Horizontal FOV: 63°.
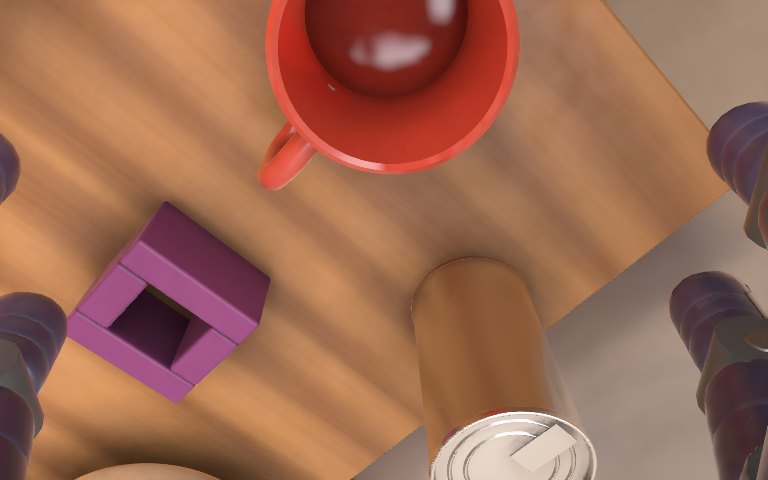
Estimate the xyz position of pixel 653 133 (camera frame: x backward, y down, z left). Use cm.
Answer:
(-31.3, -5.3, -13.4)

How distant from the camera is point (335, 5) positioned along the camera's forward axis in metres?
0.28

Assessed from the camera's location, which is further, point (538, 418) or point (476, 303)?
point (476, 303)

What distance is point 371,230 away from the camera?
335mm

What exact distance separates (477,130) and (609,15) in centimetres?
11.5

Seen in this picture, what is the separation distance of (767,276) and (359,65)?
276 millimetres

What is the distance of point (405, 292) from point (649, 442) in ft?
0.55

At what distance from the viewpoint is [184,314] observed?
1.171 ft

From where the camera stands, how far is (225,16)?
282 millimetres

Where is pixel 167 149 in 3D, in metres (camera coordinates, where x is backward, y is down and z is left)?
(-0.311, -0.045, 0.107)

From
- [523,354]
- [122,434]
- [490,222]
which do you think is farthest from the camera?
[122,434]

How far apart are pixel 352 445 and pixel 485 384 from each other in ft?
0.60

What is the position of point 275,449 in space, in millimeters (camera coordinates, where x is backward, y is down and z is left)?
(-408, 136, 70)

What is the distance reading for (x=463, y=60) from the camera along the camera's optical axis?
27.3 cm

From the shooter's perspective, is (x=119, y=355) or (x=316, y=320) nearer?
(x=119, y=355)

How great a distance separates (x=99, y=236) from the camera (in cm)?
33.2

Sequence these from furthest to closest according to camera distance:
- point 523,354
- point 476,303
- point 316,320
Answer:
point 316,320
point 476,303
point 523,354

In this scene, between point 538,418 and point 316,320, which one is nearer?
point 538,418

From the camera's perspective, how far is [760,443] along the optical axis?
0.11 metres

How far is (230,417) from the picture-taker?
0.40 metres

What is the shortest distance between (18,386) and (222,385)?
0.26 meters

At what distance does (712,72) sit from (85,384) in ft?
1.81

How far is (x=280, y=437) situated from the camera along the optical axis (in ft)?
1.32
